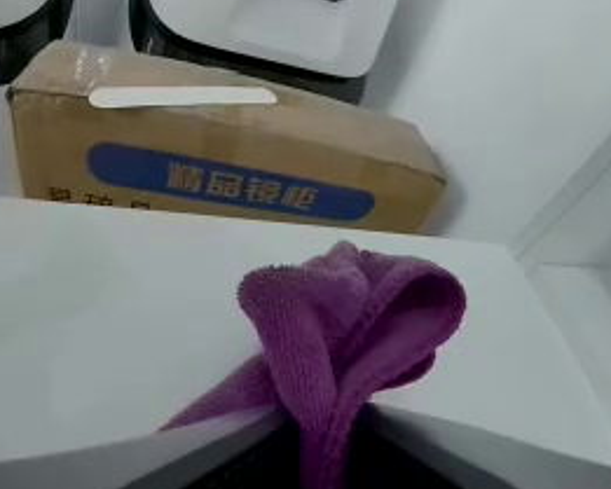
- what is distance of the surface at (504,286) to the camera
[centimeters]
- 22 cm
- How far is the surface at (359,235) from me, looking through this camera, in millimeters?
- 206 mm
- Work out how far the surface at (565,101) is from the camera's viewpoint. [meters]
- 0.42 m
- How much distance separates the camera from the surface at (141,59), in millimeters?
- 421 mm
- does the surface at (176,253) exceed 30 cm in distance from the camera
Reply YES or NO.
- NO
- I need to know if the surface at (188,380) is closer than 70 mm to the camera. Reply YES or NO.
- NO
